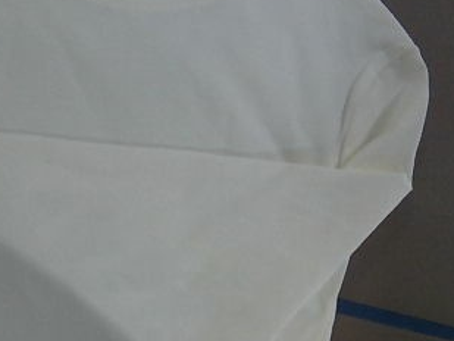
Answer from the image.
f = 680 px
<question>For my lab report, what is the width of the sleeve at (388,100)? Round it. Don't use digits.</question>
<answer>five centimetres</answer>
